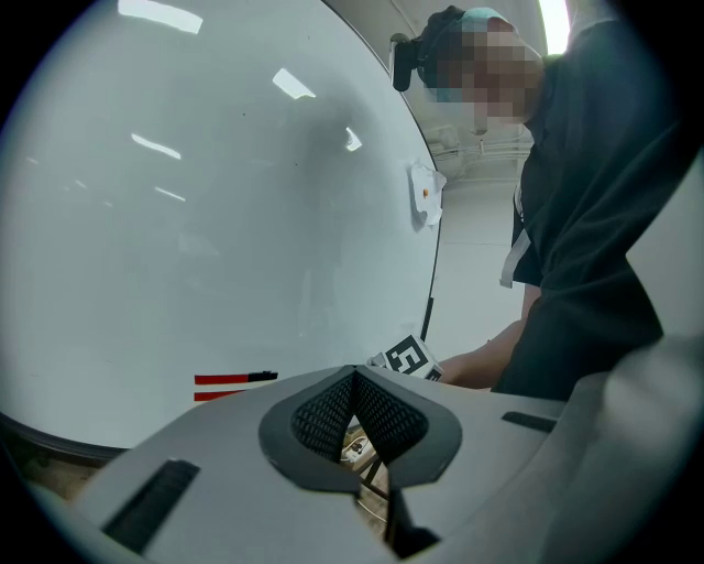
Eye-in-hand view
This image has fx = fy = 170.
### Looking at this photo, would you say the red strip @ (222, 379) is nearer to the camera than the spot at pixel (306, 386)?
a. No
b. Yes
a

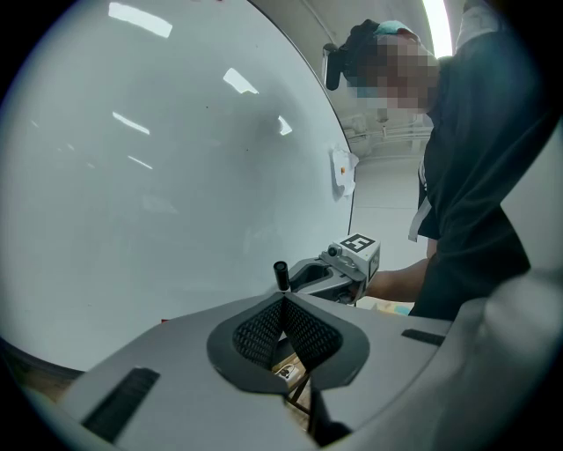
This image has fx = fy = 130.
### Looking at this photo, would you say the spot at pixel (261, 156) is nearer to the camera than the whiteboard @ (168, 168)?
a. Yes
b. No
b

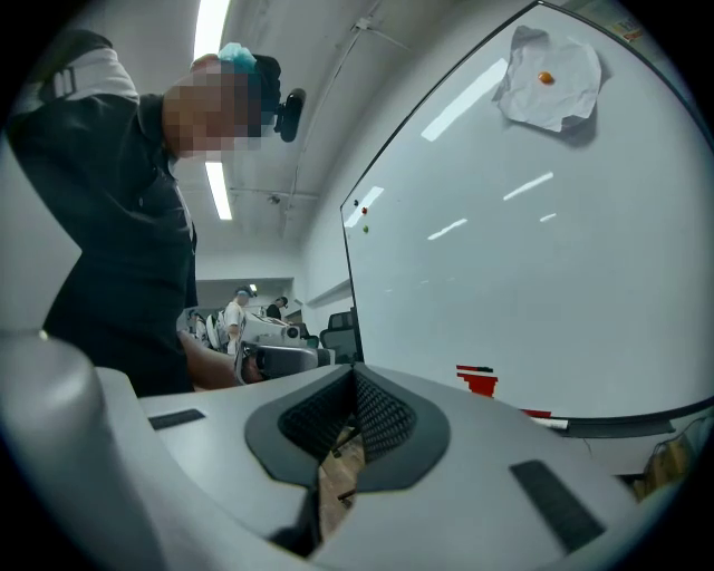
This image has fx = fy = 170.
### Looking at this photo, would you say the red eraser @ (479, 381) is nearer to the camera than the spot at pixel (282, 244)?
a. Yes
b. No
a

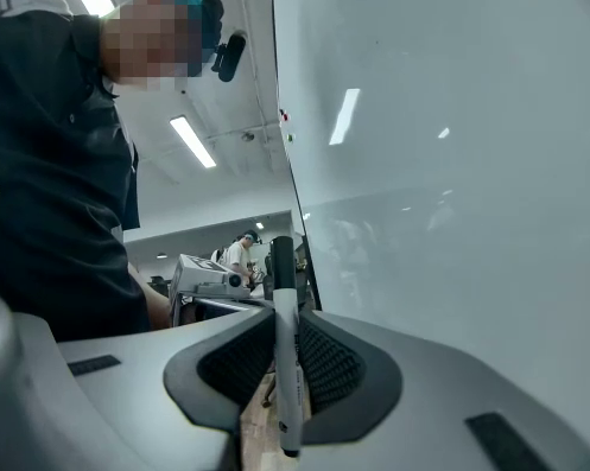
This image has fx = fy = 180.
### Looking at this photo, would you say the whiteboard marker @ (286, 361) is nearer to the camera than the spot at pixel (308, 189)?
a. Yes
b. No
a

